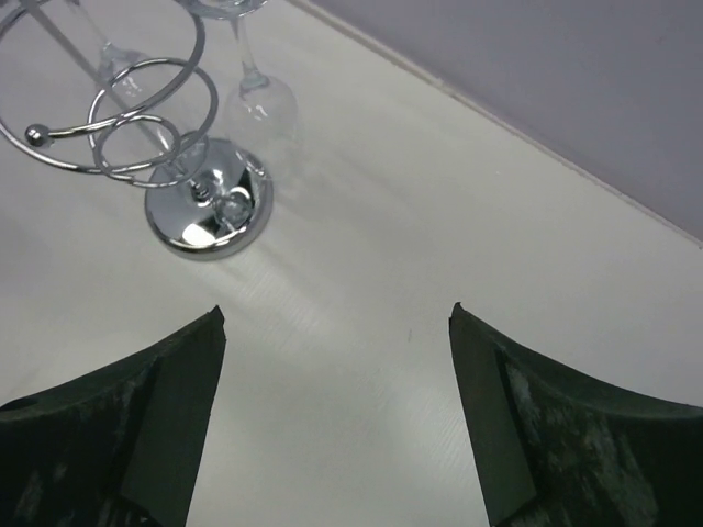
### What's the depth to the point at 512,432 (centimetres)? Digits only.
9.3

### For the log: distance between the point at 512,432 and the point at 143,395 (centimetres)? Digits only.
8.0

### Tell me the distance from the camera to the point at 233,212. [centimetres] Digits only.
47.8

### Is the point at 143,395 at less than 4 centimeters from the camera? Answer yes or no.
No

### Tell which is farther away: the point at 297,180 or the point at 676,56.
point at 297,180

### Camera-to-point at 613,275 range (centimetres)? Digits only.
45.6

